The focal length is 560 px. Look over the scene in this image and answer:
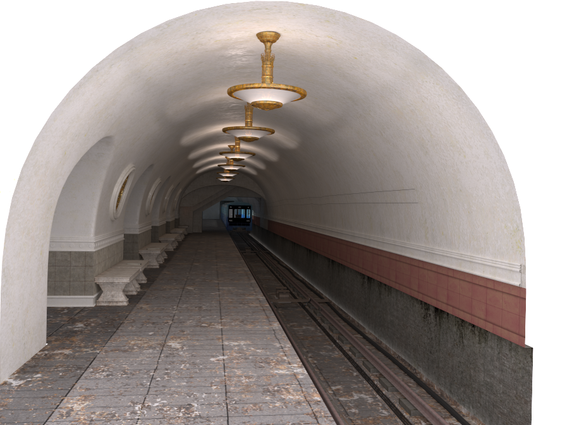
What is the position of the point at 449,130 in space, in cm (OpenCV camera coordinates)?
(212, -105, 716)

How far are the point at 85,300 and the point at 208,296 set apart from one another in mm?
2397

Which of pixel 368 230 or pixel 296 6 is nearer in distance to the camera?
pixel 296 6

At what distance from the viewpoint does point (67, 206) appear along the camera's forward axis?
387 inches

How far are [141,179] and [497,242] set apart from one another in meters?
10.8

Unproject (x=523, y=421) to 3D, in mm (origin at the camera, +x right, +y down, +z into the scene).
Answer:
(2788, 2434, 6509)

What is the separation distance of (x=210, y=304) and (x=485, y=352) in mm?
5003

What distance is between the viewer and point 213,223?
54.0 metres

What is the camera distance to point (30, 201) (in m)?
6.20

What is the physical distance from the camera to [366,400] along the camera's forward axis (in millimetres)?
8701

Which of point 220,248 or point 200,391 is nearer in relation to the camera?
point 200,391

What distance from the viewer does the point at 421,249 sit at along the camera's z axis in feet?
30.8

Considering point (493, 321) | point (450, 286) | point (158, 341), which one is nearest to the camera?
point (493, 321)

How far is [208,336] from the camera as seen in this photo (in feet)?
25.6

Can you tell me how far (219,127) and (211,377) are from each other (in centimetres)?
1013

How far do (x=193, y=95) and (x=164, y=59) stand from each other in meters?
2.94

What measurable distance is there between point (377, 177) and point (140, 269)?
17.2 feet

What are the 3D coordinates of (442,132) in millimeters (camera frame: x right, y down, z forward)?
(2093, -1059, 7370)

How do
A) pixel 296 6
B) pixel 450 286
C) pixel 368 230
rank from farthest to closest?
pixel 368 230 > pixel 450 286 > pixel 296 6

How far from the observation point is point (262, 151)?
807 inches

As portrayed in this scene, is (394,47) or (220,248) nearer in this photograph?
(394,47)

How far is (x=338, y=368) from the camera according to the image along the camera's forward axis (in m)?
10.4

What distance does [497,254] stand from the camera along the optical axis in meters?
6.94
